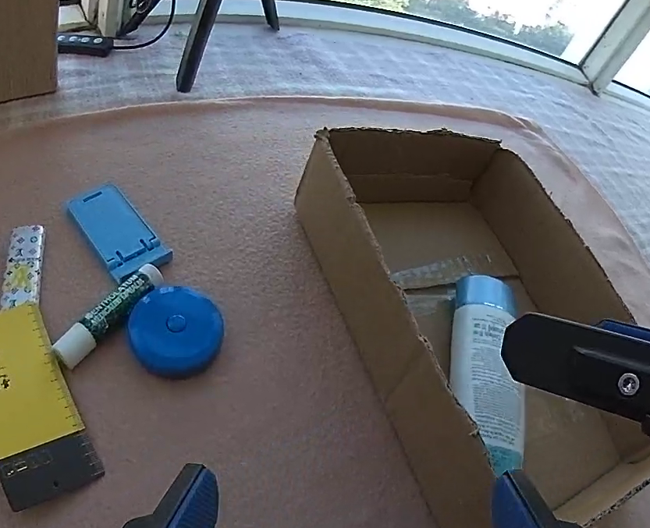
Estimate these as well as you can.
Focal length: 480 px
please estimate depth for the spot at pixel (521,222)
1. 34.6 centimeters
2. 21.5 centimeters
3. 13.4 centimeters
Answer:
1.
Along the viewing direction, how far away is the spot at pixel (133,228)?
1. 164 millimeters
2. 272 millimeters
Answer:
2.
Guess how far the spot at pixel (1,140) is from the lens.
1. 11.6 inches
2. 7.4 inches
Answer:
1.
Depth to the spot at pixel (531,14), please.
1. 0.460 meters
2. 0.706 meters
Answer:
2.
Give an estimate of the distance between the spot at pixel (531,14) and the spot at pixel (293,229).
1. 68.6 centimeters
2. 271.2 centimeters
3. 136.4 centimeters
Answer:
1.
